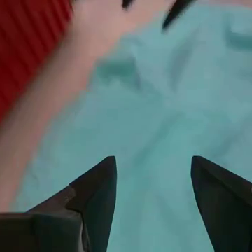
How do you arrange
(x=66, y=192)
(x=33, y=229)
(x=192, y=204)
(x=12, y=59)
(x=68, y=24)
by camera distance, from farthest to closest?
(x=68, y=24) > (x=12, y=59) > (x=192, y=204) > (x=66, y=192) > (x=33, y=229)

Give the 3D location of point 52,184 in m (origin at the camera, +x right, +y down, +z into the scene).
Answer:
(-0.089, 0.071, 0.276)

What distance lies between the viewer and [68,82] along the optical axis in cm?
40.3

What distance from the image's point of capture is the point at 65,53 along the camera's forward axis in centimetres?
46.3

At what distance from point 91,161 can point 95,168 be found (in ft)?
0.65

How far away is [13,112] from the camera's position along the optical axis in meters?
0.38

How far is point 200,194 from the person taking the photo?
93mm

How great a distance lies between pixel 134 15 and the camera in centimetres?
51.6

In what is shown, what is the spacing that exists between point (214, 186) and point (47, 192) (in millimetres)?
234

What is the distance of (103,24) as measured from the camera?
1.674ft

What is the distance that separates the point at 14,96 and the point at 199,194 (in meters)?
0.35

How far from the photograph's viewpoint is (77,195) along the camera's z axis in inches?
2.67

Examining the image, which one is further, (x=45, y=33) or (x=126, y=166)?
(x=45, y=33)

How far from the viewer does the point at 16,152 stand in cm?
32.3

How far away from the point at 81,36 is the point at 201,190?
1.571 ft

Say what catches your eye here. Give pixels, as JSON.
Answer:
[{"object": "cloth", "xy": [201, 91]}]

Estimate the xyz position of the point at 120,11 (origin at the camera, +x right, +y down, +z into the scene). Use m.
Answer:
(-0.014, -0.270, 0.535)

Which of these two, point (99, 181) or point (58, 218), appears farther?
point (99, 181)
